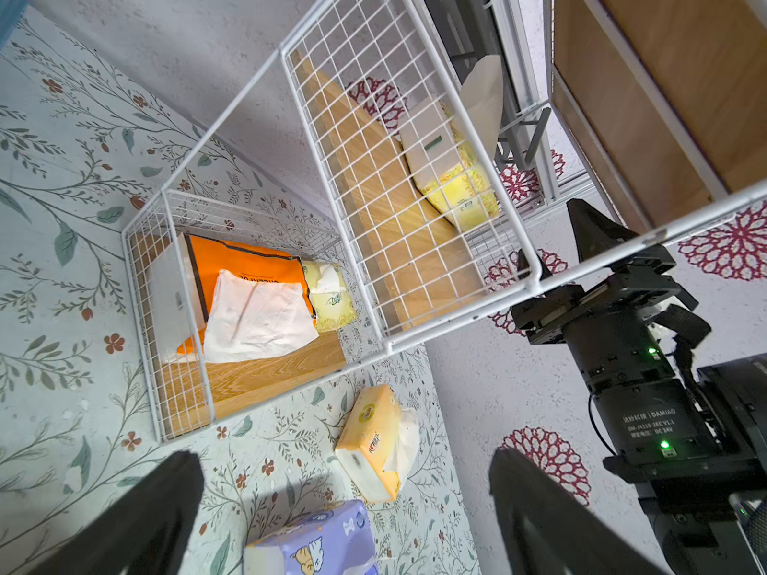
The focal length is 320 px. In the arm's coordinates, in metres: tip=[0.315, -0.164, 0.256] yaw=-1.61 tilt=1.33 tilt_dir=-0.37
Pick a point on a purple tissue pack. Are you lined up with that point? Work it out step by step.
Purple tissue pack: at (324, 544)
Going straight down, the gripper lands at: (55, 524)
Gap right in the picture: about 0.200 m
Gap up in the picture: about -0.005 m
Picture right, in the arm's axes = (cos(yaw), sin(yaw)) = (cos(-1.61), sin(-1.61)) = (-0.039, -0.999)
Picture up, in the arm's axes = (-sin(yaw), cos(yaw)) = (0.999, -0.039)
Move = gap right * picture right + gap up * picture up = 0.200 * (-0.039, -0.999) + (-0.005) * (0.999, -0.039) = (-0.013, -0.200) m
Target = tip + move = (0.315, -0.164) + (-0.013, -0.200) = (0.302, -0.364) m
Length of the move = sqrt((-0.013)^2 + (-0.200)^2) = 0.200 m
Lined up (within 0.02 m)? 0.200 >= 0.02, so no
